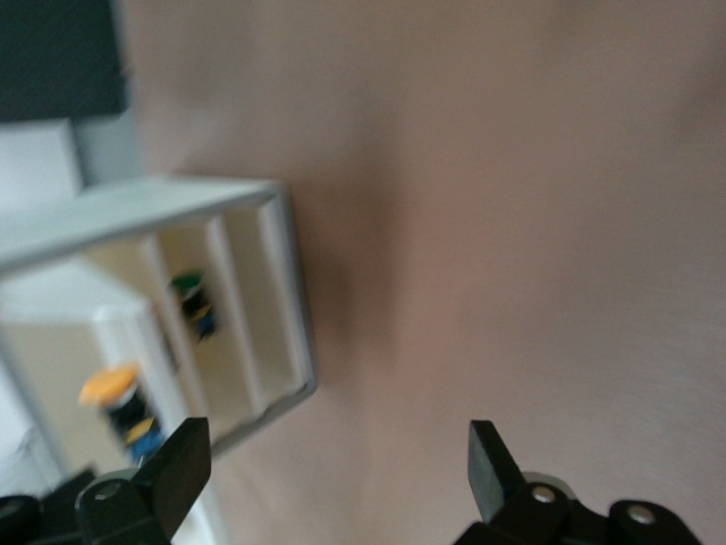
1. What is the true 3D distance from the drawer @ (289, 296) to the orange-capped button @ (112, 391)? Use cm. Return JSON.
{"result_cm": 24.5}
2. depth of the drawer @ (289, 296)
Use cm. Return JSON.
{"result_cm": 53.3}
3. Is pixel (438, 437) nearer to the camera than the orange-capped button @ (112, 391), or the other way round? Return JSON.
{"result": "orange-capped button @ (112, 391)"}
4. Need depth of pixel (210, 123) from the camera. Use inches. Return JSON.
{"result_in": 22.2}
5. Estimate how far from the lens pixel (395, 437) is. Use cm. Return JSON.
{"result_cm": 49.7}
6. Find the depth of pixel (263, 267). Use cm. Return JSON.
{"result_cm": 53.3}
